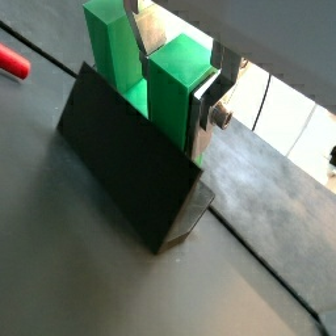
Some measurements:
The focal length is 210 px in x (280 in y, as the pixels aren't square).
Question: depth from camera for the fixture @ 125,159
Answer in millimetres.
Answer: 142mm

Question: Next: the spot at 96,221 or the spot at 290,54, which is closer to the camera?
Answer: The spot at 290,54

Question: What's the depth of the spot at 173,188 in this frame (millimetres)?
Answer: 126mm

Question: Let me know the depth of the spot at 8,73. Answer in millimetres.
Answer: 197mm

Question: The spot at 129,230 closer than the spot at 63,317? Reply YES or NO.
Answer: NO

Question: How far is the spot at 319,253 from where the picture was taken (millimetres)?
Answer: 316mm

